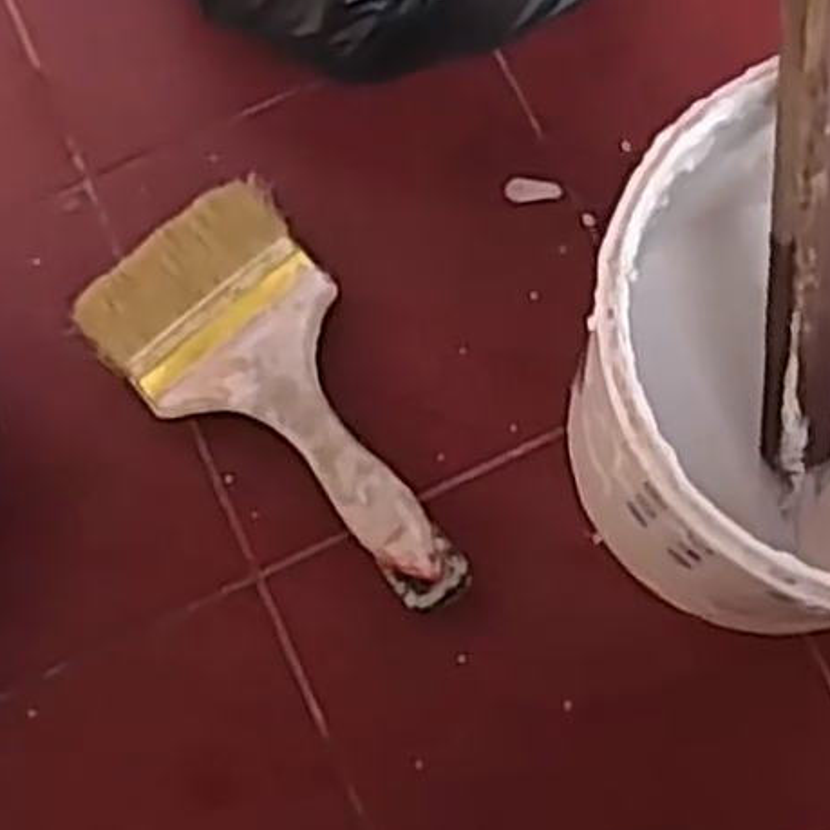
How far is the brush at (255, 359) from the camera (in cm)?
57.1
